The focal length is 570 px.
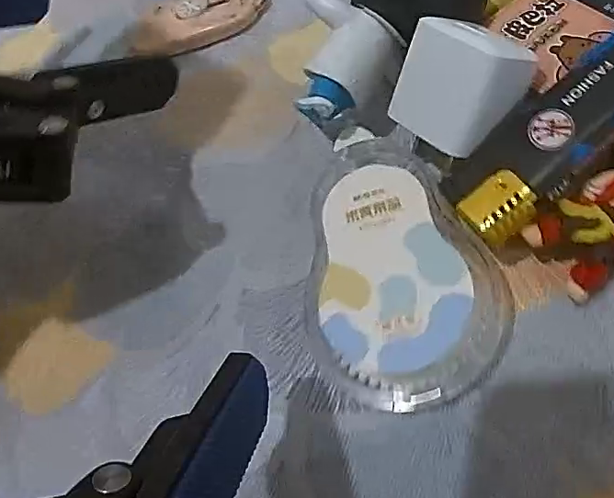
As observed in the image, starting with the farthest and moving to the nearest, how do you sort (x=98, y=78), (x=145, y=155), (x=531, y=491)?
(x=145, y=155) → (x=98, y=78) → (x=531, y=491)

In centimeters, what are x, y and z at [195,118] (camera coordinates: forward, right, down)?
(20.3, -4.2, -4.7)

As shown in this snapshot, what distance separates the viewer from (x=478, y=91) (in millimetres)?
125

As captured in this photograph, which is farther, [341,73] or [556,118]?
[341,73]

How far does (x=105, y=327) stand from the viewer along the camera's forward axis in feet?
0.572

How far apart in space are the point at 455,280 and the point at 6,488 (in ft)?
0.533

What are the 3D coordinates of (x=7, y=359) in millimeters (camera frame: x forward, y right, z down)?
(183, -110, 41)

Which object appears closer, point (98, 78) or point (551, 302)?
point (551, 302)

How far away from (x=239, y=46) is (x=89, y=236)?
9.3cm

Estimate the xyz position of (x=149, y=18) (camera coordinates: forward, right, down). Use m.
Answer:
(0.241, -0.078, -0.103)

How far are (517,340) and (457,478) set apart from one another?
0.122 feet

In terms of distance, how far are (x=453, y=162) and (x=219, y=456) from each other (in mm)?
87

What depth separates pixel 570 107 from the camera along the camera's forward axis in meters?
0.121

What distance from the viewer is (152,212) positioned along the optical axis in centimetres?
18.8

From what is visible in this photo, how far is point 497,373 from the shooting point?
0.425 feet

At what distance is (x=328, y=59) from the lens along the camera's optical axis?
15.0 centimetres

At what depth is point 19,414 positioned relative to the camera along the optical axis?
0.172 metres

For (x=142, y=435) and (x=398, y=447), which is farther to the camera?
(x=142, y=435)

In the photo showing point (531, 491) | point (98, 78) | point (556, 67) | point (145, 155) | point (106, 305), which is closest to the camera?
point (531, 491)

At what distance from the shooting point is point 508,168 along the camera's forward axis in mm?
124

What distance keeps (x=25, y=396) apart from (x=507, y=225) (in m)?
0.163

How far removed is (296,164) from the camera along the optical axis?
178mm

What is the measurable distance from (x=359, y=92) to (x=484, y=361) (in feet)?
0.258
